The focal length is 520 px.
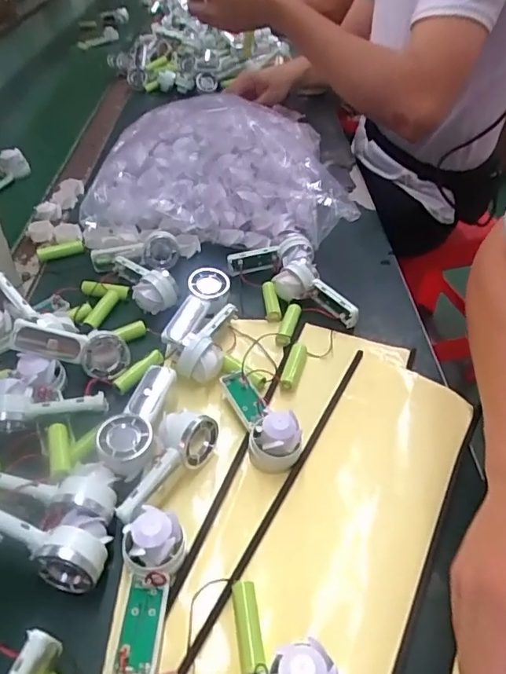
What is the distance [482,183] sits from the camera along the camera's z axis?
3.220 ft

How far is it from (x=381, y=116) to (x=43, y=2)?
4.238 ft

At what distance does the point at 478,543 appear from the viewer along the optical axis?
29.2 centimetres

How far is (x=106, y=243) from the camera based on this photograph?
56.3cm

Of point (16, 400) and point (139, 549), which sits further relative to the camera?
point (16, 400)

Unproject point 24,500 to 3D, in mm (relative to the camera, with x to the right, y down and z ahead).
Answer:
(-146, 104, 329)

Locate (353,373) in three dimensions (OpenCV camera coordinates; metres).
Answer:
(0.089, 0.032, 0.457)

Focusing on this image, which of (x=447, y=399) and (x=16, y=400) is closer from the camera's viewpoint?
(x=16, y=400)

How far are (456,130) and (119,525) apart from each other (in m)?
0.794

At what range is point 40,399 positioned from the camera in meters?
0.401

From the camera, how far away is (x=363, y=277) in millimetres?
563

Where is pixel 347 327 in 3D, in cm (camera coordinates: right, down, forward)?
(9.2, -0.9, 50.4)

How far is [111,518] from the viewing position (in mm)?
336

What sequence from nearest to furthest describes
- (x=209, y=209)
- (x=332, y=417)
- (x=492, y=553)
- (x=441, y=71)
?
(x=492, y=553) < (x=332, y=417) < (x=209, y=209) < (x=441, y=71)

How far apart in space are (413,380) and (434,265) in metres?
0.916

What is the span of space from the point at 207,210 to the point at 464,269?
2.524 ft

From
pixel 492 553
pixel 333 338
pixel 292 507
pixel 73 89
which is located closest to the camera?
pixel 492 553

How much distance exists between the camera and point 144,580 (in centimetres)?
31.6

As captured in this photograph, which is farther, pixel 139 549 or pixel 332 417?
pixel 332 417

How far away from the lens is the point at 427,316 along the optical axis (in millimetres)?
1483

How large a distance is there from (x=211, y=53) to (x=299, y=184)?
51.7 centimetres

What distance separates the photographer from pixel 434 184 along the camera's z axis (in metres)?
0.946

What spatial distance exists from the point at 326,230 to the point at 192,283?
170mm
